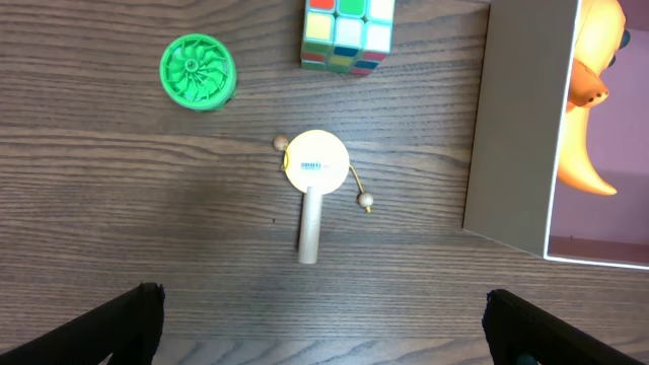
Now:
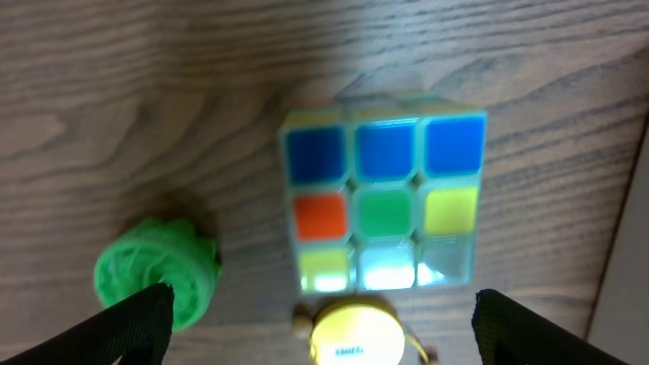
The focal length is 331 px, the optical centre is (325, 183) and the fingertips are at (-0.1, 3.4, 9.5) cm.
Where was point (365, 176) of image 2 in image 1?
out of view
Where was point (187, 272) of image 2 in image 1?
[225, 60]
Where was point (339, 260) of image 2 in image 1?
[327, 22]
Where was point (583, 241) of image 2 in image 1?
[460, 117]
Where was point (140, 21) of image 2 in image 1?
out of view
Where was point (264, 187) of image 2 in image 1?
[279, 41]
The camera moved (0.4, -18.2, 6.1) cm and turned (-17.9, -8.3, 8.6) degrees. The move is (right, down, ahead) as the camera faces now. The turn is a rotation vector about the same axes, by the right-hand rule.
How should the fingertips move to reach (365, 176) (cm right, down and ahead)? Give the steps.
Same point in image 1: out of view, so can't triangulate
Estimated depth ≈ 9.1 cm
Right of the camera = (x - centre x) × depth / focal length = (365 - 325) × 9.1 / 331 = 1.1 cm
Down from the camera = (y - centre y) × depth / focal length = (176 - 183) × 9.1 / 331 = -0.2 cm
From the fingertips = (right, down, depth) - fingertips = (1.1, -0.2, 9.1) - (-0.1, 3.4, 9.5) = (1.2, -3.6, -0.4) cm
Between the fingers? no
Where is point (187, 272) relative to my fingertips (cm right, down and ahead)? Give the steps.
Same point in image 1: (225, 60)
Lens distortion: small
With the camera's turn undone = (225, 60) rotated by (17.9, 8.3, -8.6) degrees = (235, -53)
Disparity in y = -53 - 272 = -325 px
Pixels from centre = -53 - 183 = -236 px
Depth = (focal length × move down - pixels from centre × move ahead) / disparity = (331 × (-18.2) - (-236) × 6.1) / (-325) = (-6024.2 - (-1439.6)) / (-325) = -4584.6 / (-325) = 14.1 cm
Right of the camera = (x - centre x) × depth / focal length = (187 - 325) × 14.1 / 331 = -5.9 cm
Down from the camera = (y - centre y) × depth / focal length = (272 - 183) × 14.1 / 331 = 3.8 cm
From the fingertips = (right, down, depth) - fingertips = (-5.9, 3.8, 14.1) - (-0.1, 3.4, 9.5) = (-5.8, 0.4, 4.6) cm
Between the fingers? no
